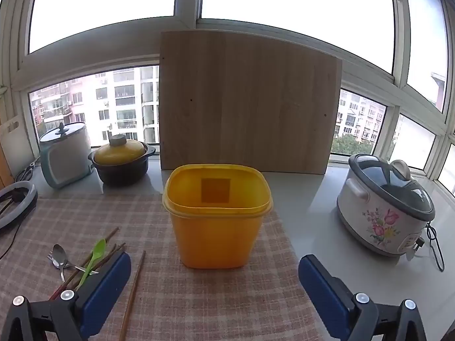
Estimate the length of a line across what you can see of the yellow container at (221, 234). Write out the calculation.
Real size ≈ 17.0 cm
Edge pixels: (217, 164), (217, 268)
Apparent size = 268 − 164 = 104 px
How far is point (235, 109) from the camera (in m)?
0.525
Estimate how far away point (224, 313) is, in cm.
26.2
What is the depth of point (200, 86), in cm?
48.8
